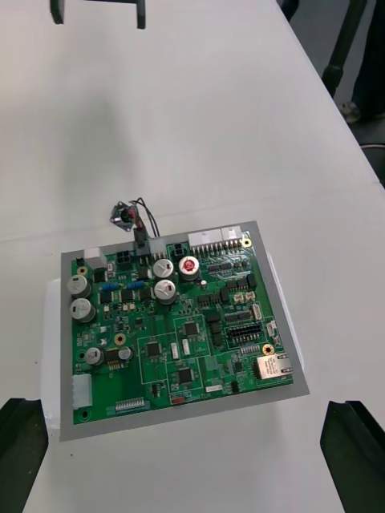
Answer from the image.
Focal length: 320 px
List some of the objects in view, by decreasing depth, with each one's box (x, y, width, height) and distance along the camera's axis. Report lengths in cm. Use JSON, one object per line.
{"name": "black cable connector", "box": [133, 228, 15, 20], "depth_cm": 29.1}
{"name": "green circuit board", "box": [71, 232, 222, 192], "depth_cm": 26.0}
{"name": "gray rectangular plate", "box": [60, 221, 250, 220], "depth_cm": 24.6}

